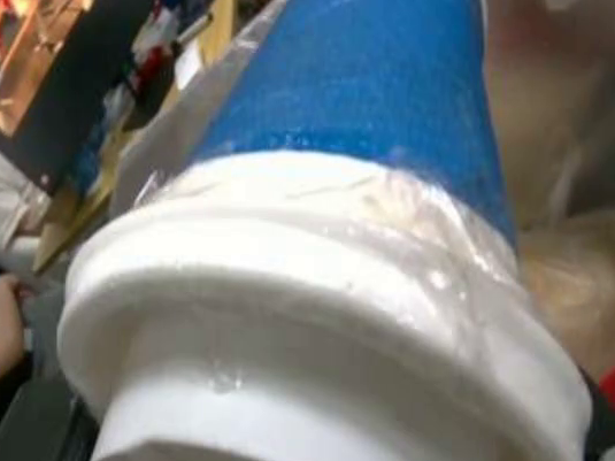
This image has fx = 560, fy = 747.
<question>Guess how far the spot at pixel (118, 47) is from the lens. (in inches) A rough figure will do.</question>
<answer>I'd say 51 inches.</answer>
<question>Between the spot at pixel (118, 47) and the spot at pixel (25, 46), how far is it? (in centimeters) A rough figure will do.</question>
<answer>~21 centimeters</answer>
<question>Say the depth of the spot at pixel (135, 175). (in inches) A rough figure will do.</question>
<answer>Close to 14 inches.</answer>
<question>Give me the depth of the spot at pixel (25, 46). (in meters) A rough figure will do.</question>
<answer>Close to 1.16 meters.</answer>
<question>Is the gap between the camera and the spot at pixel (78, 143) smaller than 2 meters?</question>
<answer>yep</answer>
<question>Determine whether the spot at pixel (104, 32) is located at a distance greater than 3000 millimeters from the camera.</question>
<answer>nope</answer>
